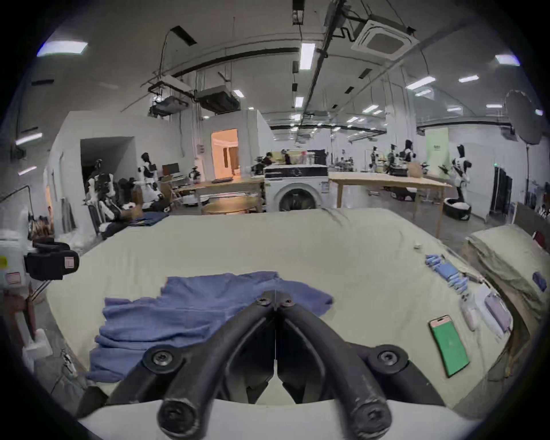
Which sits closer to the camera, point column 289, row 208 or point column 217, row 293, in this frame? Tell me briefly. Point column 217, row 293.
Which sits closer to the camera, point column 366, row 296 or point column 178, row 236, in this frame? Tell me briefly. Point column 366, row 296.
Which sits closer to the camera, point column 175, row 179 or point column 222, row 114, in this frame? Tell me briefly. Point column 175, row 179.
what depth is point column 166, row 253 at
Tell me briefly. Close to 604mm.
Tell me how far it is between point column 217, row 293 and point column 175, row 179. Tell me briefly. About 5281mm, straight-line.
